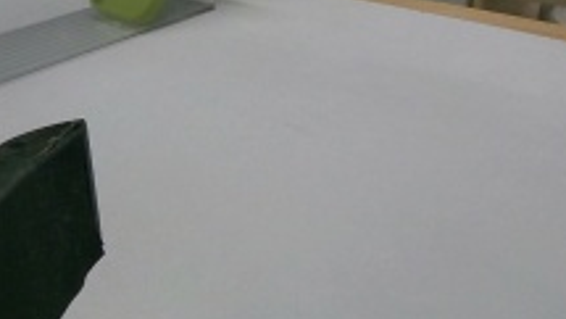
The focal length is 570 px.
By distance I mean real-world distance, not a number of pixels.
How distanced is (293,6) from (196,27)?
0.300ft

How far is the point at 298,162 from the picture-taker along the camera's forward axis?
29.1cm

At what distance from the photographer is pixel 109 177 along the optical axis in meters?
0.290

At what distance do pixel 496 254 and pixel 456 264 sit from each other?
0.018m

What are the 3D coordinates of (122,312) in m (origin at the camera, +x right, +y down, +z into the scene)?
(-0.057, 0.054, 0.216)

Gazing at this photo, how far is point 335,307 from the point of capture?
210 mm

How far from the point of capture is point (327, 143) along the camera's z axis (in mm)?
304

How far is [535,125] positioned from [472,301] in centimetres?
14.0

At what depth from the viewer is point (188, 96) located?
0.360 meters

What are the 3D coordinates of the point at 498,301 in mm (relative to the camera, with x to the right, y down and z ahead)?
(78, 51, 206)

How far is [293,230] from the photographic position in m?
0.247

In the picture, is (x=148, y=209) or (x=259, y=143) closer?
(x=148, y=209)

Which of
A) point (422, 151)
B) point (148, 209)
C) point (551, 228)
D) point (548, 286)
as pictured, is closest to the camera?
point (548, 286)

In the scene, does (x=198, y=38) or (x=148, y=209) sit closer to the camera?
(x=148, y=209)

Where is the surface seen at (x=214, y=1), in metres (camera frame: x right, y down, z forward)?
(-0.060, -0.141, 0.503)

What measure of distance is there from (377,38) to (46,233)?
1.229 ft

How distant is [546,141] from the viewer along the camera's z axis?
292 millimetres

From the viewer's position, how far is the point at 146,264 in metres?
0.235

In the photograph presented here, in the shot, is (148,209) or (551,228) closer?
(551,228)

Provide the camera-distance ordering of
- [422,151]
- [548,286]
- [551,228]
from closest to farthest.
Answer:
[548,286] → [551,228] → [422,151]

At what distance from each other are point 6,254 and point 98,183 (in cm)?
21.9

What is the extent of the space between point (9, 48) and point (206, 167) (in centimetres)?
18.9

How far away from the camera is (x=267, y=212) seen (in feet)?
0.849
